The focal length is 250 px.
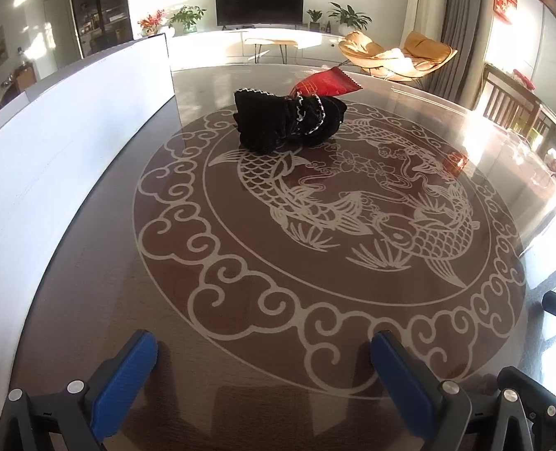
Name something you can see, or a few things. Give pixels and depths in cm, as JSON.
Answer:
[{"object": "table", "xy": [227, 406], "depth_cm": 8.7}, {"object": "red packet", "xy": [326, 83], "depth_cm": 21.6}]

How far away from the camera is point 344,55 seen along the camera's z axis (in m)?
1.592

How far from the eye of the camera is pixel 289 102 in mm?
186

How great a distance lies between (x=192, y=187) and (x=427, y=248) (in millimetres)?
170

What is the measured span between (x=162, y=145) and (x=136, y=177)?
49mm

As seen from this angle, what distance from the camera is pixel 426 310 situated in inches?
4.78

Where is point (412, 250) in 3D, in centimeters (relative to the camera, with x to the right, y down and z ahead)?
(8.8, 1.4, 14.9)

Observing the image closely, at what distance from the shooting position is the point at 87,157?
6.27 inches

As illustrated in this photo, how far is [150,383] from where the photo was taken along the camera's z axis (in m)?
0.090

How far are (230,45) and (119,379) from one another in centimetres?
286.6

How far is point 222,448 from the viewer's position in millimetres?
74

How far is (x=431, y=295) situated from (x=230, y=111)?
261mm

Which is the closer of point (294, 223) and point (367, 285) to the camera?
point (367, 285)

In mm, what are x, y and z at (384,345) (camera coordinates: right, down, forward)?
(46, 50, 93)

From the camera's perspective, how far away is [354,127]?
0.832ft

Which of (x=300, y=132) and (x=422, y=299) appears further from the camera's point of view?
(x=300, y=132)

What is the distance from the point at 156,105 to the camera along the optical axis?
26.3 centimetres

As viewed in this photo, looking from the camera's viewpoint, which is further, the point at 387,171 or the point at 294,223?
the point at 387,171
